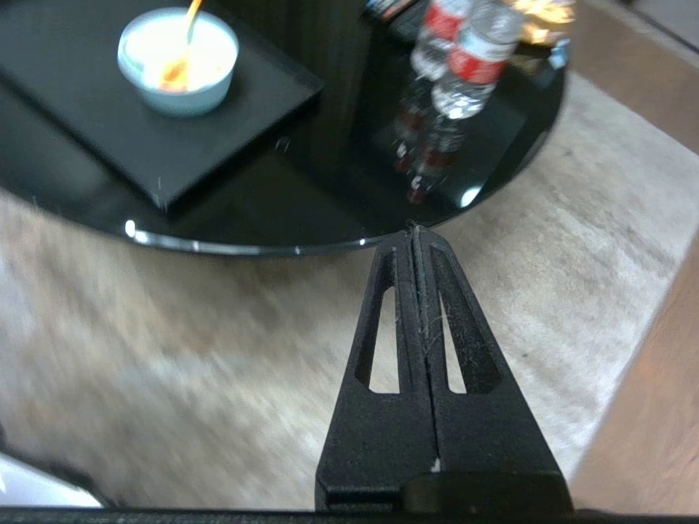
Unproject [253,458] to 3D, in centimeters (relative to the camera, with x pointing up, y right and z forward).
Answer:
(-31.9, -15.5, 76.1)

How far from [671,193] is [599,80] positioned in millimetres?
485

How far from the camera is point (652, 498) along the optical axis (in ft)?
2.812

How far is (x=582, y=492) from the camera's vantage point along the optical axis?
846mm

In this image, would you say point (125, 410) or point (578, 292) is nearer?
point (125, 410)

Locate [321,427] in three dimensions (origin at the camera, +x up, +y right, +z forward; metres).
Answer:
(-0.288, -0.049, 0.815)

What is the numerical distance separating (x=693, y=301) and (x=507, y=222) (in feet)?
1.664

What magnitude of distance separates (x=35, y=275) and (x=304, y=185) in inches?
24.48

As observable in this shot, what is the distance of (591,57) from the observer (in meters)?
1.603

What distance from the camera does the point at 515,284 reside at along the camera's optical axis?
3.478 ft

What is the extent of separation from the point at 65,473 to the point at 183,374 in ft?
0.699

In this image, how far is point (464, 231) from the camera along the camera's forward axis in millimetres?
1114

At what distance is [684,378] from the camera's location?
3.288 feet

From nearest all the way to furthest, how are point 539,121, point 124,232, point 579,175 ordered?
1. point 124,232
2. point 539,121
3. point 579,175

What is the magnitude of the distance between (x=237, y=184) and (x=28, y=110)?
0.229 m

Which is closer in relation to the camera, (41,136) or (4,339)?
(41,136)

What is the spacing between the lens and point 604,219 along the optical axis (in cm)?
121.5

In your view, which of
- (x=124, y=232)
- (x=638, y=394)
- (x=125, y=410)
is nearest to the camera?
(x=124, y=232)

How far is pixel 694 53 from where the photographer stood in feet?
5.566

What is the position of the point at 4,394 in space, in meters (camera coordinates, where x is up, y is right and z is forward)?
(-0.210, -0.544, 0.760)

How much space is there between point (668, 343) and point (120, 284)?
118.3cm

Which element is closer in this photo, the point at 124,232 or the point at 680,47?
the point at 124,232

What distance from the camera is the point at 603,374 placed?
96.9cm
